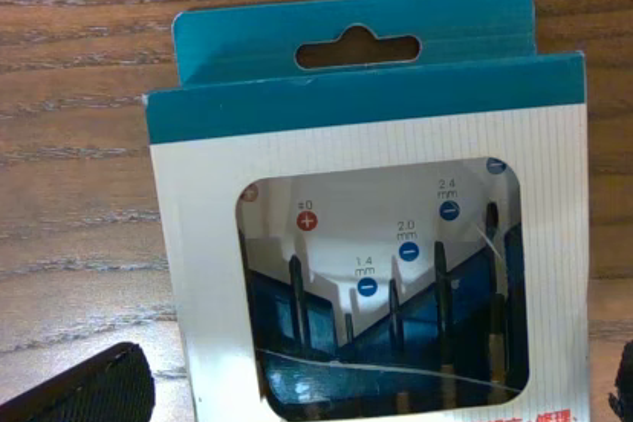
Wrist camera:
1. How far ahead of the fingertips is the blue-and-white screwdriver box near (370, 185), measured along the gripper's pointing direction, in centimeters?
Something like 1.8 centimeters.
